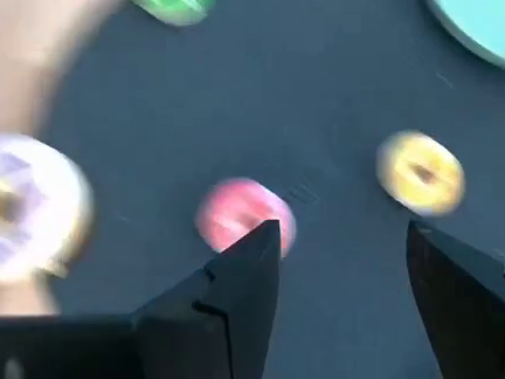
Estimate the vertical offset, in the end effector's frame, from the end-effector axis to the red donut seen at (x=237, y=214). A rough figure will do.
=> You'd move 5 centimeters down.
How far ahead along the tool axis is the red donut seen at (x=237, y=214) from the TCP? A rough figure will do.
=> 11 centimeters in the pointing direction.
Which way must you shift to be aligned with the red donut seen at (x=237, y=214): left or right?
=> Left, as far as I can tell.
